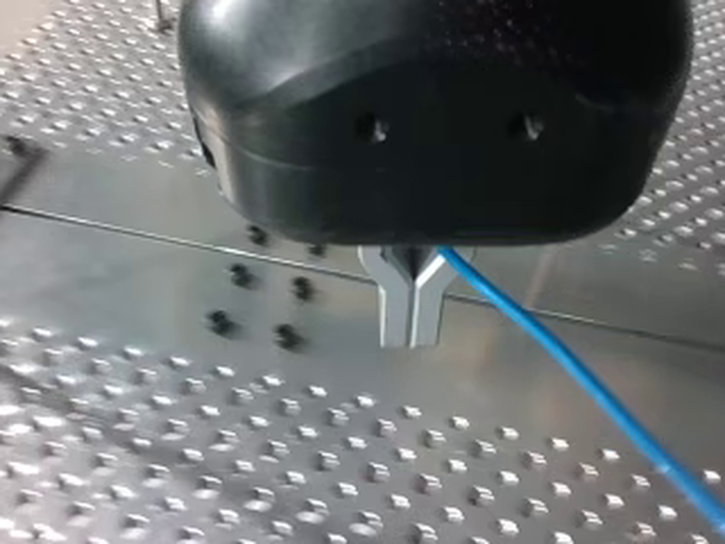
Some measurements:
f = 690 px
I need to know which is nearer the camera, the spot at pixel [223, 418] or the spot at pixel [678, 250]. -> The spot at pixel [223, 418]
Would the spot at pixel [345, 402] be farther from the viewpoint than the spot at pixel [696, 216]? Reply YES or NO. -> NO
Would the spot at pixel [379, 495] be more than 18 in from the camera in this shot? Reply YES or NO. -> NO
